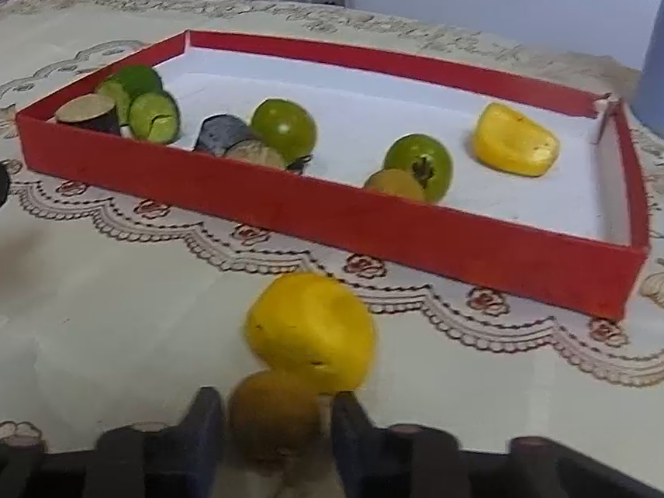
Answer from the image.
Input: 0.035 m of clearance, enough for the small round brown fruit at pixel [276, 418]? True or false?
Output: True.
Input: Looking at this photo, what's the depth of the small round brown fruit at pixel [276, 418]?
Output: 14 cm.
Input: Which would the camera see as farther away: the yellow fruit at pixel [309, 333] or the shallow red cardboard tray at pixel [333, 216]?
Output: The shallow red cardboard tray.
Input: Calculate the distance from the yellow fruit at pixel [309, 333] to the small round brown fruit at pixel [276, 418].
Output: 4 cm.
